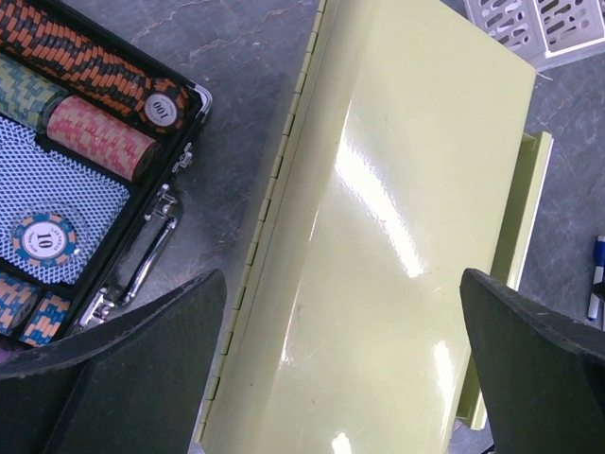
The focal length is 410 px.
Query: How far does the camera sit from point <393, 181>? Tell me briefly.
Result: I'd say 0.224 m.
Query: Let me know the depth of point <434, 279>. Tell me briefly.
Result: Looks like 0.238 m.
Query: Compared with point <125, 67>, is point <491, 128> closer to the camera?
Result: Yes.
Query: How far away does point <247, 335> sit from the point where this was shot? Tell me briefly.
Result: The depth is 0.212 m.
